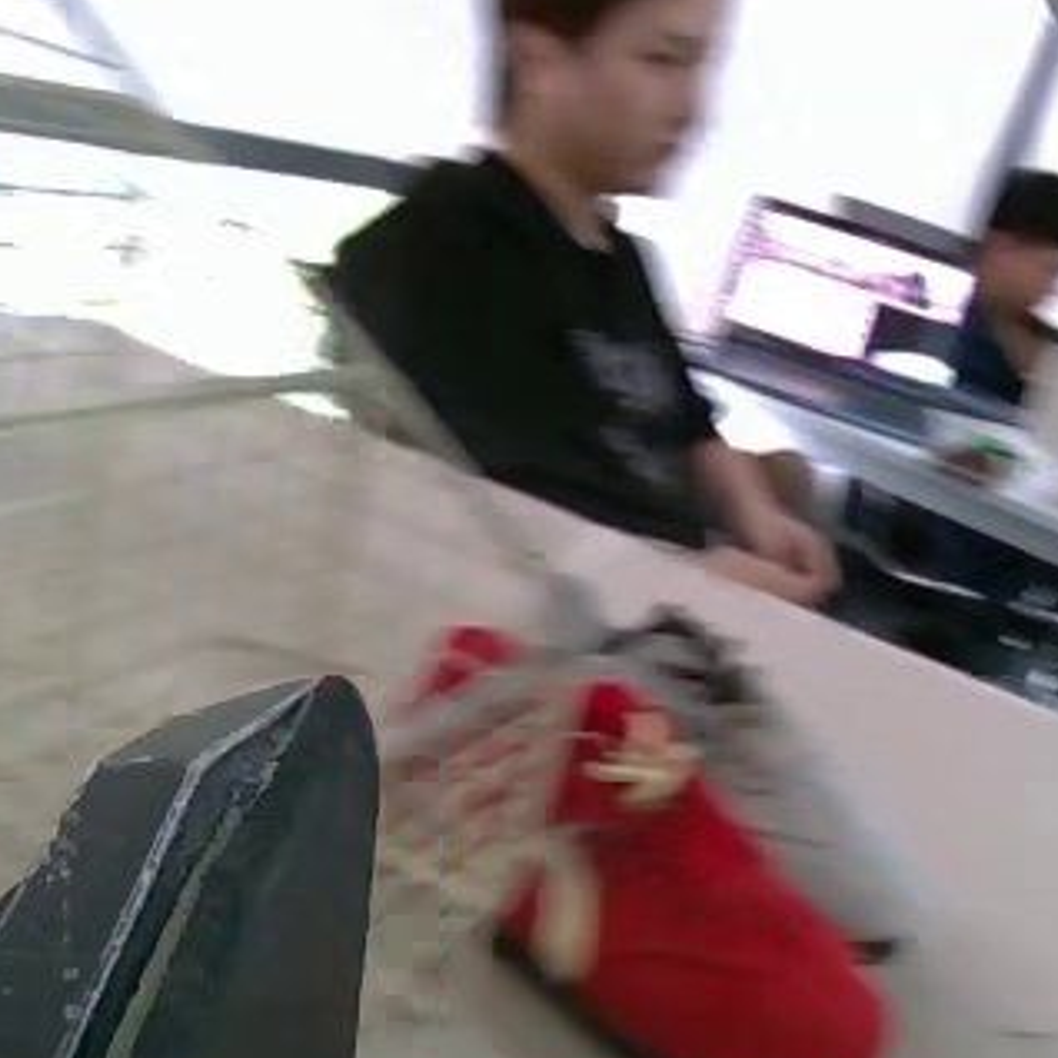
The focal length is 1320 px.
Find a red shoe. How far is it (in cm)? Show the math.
Position in the image: (653, 923)
Edge pixels: (600, 1033), (760, 850)
Apparent size = √((760 - 600)² + (1033 - 850)²) = 243 px
Actual size ≈ 6.1 cm
Distance from the camera = focal length × actual size / apparent size = 1320 × 6.1 / 243 = 33.1 cm
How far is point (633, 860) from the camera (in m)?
0.34
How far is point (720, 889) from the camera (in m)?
0.33
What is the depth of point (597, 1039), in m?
0.33
